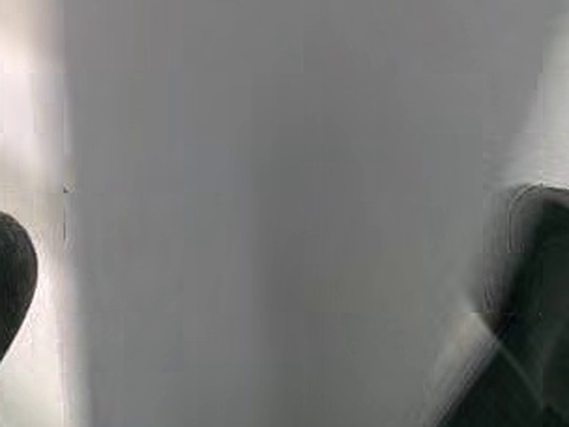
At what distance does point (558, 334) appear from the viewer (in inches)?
3.35

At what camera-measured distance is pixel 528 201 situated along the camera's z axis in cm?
9.8

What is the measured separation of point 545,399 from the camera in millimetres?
87

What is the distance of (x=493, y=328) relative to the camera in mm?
97

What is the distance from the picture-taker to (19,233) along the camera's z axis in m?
0.094

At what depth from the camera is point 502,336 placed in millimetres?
95
